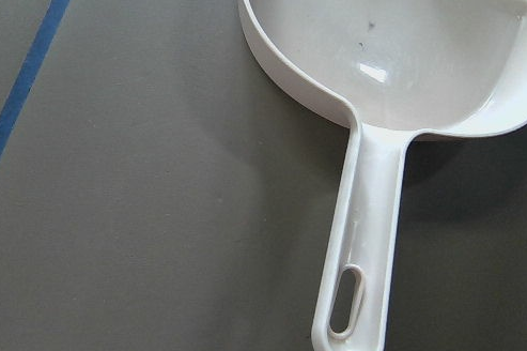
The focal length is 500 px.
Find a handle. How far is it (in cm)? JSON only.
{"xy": [367, 211], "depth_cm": 25.2}
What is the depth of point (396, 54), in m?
0.348
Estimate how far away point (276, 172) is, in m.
0.319
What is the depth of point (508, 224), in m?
0.339
